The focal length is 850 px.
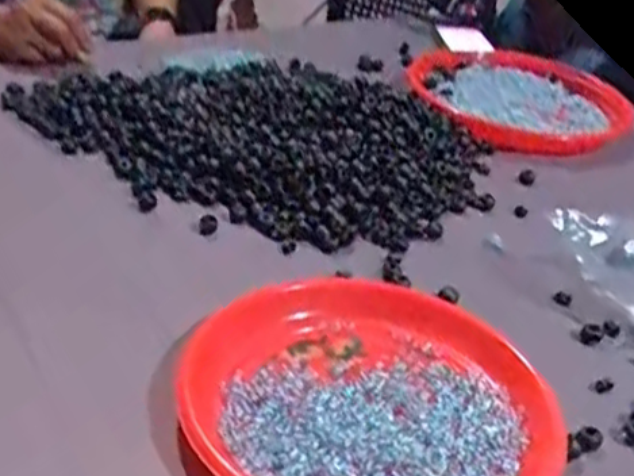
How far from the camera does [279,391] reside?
1.718 feet

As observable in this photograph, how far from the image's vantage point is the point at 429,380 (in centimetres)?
54.6

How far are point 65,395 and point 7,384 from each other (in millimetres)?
53

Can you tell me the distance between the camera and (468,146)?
0.850 m

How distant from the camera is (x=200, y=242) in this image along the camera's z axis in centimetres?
71.4

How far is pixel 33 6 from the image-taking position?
102.7 cm

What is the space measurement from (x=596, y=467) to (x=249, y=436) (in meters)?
0.208

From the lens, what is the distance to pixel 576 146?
2.977ft

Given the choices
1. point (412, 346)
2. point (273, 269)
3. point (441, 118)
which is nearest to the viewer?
point (412, 346)

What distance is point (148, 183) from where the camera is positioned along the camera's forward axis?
74.1 centimetres

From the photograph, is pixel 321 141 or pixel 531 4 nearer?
pixel 321 141

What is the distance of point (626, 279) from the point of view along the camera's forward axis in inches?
27.63

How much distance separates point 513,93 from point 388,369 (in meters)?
0.535

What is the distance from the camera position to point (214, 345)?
1.759ft

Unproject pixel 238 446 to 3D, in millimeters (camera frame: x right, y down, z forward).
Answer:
(-44, 118, 475)

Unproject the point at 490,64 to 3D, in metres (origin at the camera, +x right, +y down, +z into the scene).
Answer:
(0.210, -0.210, 1.037)

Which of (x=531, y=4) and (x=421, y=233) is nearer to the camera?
(x=421, y=233)

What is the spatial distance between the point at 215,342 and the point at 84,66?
54.1 centimetres

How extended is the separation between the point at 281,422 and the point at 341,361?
8.0cm

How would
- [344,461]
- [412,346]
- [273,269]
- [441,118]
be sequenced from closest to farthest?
[344,461]
[412,346]
[273,269]
[441,118]

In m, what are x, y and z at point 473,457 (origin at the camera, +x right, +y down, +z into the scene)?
(0.091, 0.128, 0.491)

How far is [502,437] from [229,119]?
0.406 metres

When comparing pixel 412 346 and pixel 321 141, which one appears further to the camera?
pixel 321 141
